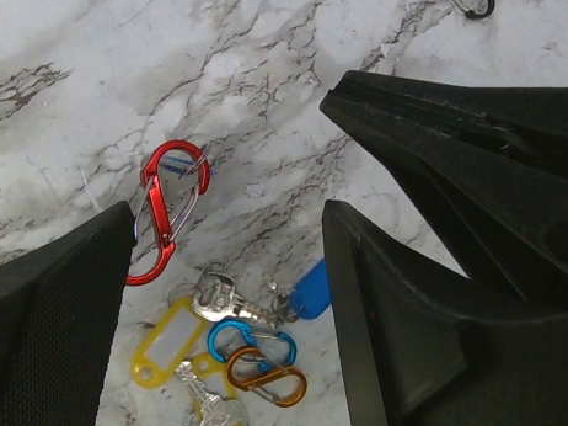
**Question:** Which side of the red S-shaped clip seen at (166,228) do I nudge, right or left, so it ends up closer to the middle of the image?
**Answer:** Left

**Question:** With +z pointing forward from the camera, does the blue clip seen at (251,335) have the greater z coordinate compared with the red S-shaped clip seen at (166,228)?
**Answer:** Yes

